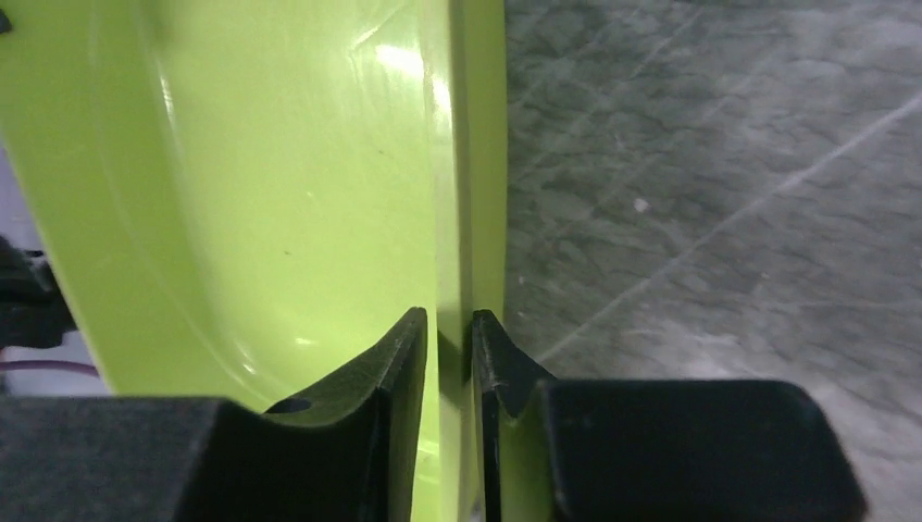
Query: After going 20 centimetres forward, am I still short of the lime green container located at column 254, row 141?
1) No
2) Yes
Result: 1
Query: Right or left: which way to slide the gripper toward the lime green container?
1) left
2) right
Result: 1
